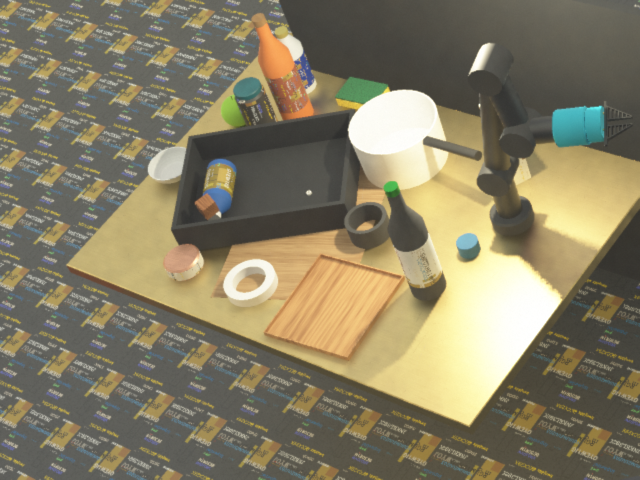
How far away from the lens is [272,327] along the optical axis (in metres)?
3.96

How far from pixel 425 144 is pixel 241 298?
51.5 cm

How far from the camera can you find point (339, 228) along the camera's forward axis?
4.11m

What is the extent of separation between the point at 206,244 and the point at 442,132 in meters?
0.58

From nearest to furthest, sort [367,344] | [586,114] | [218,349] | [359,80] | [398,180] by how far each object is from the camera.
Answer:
[586,114] < [367,344] < [398,180] < [359,80] < [218,349]

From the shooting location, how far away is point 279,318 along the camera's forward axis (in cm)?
397.3

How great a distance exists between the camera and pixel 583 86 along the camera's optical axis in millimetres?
4139

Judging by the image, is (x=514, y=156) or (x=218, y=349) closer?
(x=514, y=156)

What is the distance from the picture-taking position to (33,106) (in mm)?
5775

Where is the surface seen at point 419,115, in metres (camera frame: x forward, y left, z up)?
(4.222, -0.223, 0.279)

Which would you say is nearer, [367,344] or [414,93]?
[367,344]

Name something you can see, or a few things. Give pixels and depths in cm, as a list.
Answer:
- pot [402, 139]: 424.3 cm

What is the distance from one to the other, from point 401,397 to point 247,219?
612 mm

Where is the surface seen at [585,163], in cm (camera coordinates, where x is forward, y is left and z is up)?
(402.6, -56.6, 16.3)

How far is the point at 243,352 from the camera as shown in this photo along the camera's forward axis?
479.7 cm

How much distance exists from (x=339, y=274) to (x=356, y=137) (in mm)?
350

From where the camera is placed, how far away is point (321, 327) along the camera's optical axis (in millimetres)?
3919

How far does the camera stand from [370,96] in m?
4.34
